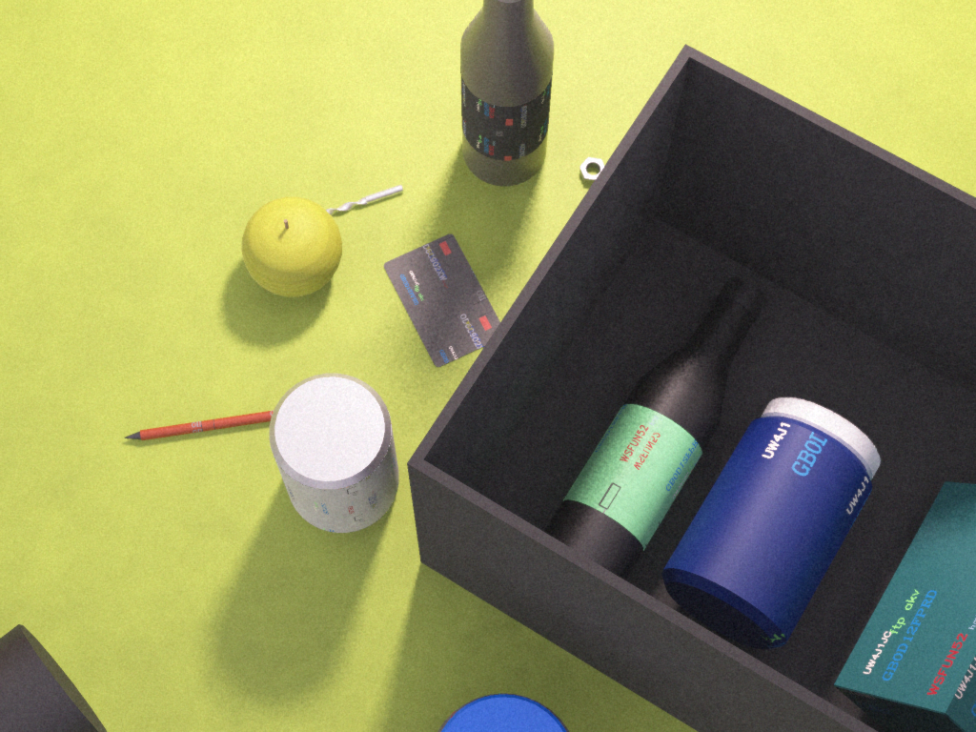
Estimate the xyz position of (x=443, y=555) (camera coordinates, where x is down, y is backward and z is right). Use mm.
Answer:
(117, -1056, -27)

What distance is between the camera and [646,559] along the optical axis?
1113mm

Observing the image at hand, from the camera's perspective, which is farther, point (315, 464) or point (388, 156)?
point (388, 156)

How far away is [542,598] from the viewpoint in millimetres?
1002

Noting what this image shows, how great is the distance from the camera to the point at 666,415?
1.08 meters

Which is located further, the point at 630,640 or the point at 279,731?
the point at 279,731

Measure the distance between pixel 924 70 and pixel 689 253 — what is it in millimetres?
229

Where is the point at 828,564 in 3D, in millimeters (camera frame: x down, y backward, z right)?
(123, -1058, 210)

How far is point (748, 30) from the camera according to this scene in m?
1.25

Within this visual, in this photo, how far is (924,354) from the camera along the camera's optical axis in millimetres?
1146

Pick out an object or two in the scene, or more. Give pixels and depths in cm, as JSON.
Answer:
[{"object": "bottle", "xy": [656, 439], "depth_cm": 107.9}]

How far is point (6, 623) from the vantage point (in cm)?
110.0

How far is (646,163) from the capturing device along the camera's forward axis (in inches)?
41.51

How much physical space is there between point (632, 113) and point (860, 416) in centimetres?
27.2

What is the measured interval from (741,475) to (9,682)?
477 millimetres

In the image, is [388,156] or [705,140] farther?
[388,156]

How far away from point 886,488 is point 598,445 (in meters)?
0.20

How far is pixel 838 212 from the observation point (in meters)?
1.05
